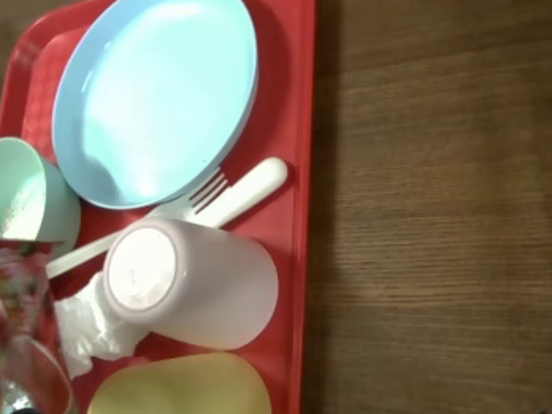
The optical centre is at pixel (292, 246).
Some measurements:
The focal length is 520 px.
> where is the white cup relative to the camera? answer as x, y, z in mm, using x right, y up, z backward.
(-49, -13, -249)
